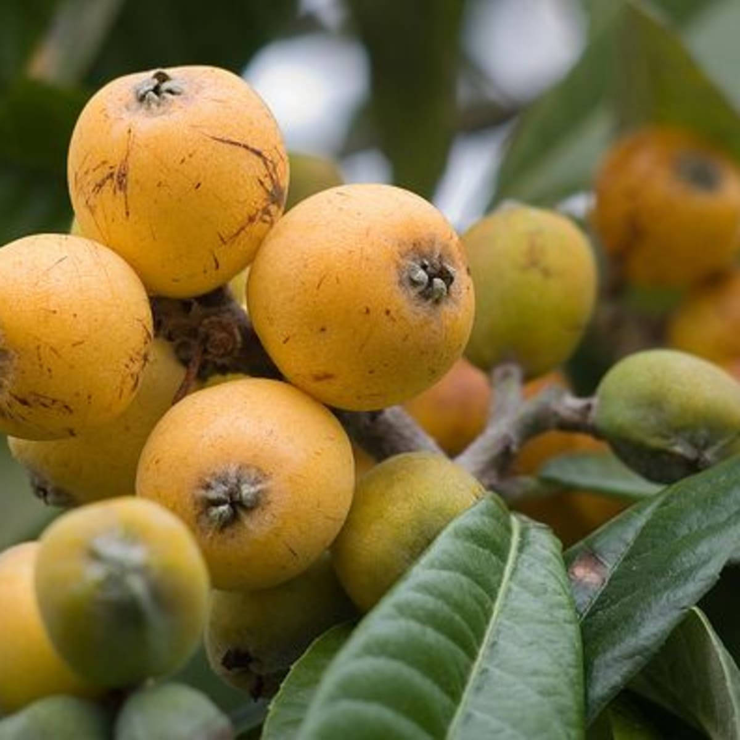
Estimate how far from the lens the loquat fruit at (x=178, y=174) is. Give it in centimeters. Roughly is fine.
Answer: 47
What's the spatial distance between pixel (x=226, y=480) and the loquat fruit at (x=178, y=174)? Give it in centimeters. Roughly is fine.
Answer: 6
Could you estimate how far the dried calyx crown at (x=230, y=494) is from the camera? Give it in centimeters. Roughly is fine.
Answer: 45
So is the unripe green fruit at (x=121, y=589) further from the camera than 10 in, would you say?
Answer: yep
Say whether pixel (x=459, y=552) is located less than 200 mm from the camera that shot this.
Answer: nope
